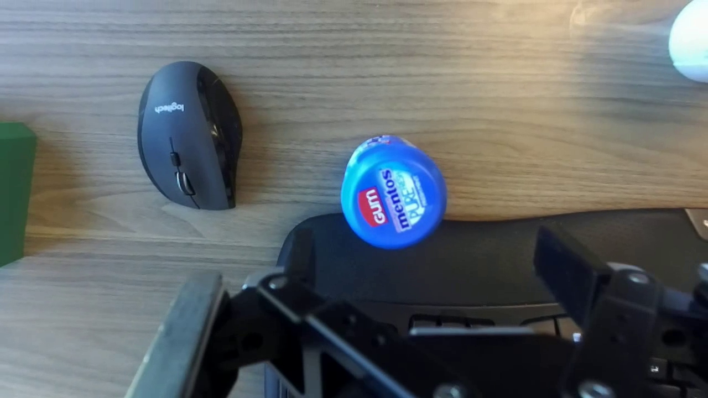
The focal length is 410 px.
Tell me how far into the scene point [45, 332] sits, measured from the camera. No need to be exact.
Its depth is about 35 centimetres.
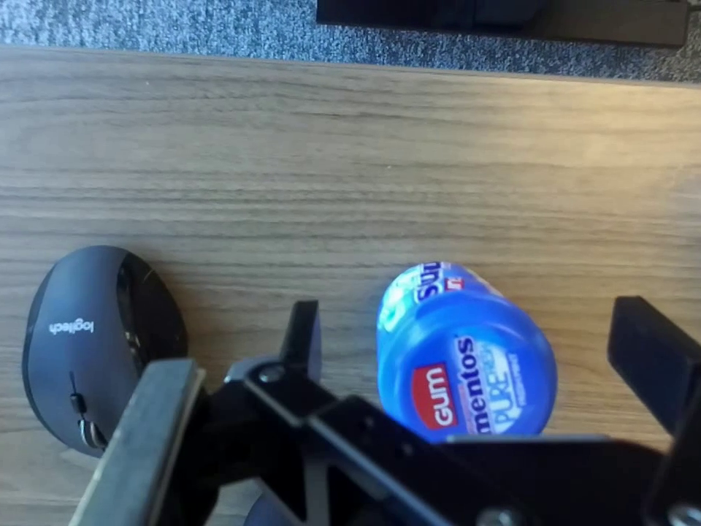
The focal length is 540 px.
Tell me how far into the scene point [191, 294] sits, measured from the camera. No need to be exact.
Its depth is about 27 centimetres.
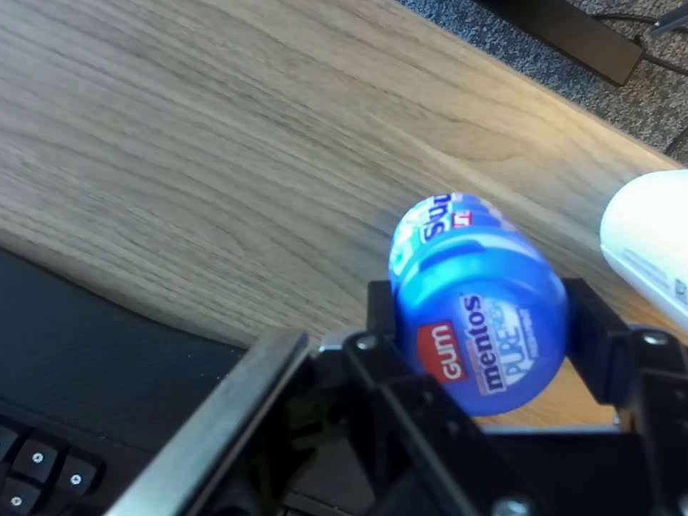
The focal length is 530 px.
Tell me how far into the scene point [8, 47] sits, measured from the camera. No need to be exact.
Its depth is about 26 centimetres.
